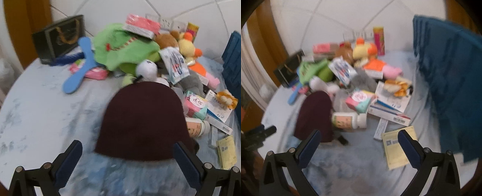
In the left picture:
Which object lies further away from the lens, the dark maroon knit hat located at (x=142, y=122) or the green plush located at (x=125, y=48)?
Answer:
The green plush is farther.
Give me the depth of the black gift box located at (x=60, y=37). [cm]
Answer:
About 41.8 cm from the camera.
